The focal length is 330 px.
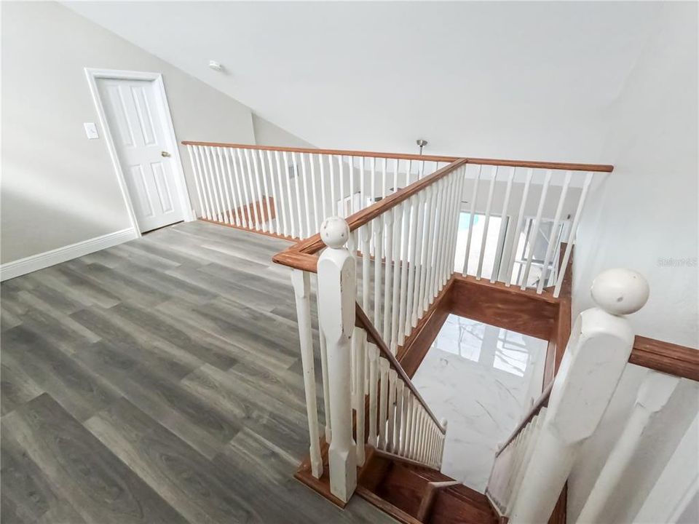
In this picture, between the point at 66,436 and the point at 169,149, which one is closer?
the point at 66,436

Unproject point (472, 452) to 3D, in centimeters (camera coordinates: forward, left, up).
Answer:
(373, -139, -214)

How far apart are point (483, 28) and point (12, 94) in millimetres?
3783

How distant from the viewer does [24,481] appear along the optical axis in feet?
4.39

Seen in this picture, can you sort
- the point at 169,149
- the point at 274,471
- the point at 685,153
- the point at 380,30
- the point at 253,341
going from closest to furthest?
the point at 685,153
the point at 274,471
the point at 253,341
the point at 380,30
the point at 169,149

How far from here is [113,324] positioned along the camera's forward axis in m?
2.27

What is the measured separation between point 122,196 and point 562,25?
423cm

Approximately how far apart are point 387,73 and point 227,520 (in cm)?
346

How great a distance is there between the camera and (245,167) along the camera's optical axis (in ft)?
15.5

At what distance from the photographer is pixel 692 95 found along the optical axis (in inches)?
45.1

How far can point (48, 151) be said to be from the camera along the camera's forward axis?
300cm

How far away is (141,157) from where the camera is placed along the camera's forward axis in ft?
12.4

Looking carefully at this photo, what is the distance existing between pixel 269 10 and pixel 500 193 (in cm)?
422

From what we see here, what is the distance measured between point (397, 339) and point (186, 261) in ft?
7.38

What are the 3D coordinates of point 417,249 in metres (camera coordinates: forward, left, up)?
(2.16, -0.44, 0.08)

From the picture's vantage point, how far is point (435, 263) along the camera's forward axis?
2.45 metres

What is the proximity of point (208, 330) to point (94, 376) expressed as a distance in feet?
2.07

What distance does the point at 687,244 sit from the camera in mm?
937

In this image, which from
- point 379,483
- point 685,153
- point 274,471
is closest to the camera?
point 685,153

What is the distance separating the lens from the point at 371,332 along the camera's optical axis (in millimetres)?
1183

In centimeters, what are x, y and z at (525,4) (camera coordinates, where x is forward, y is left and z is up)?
(213, -113, 166)

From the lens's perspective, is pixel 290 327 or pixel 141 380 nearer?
pixel 141 380

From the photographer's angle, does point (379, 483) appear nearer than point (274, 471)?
No
